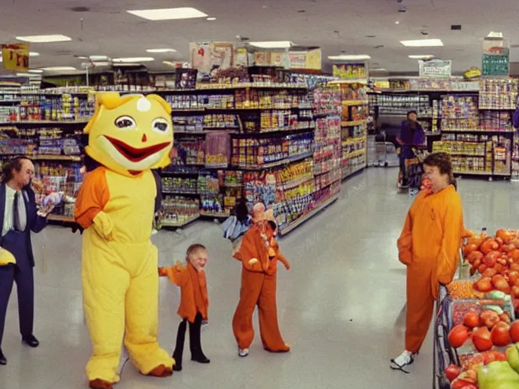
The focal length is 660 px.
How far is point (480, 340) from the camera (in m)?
2.86
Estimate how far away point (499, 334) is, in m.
2.85
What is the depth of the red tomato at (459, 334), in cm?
296.7
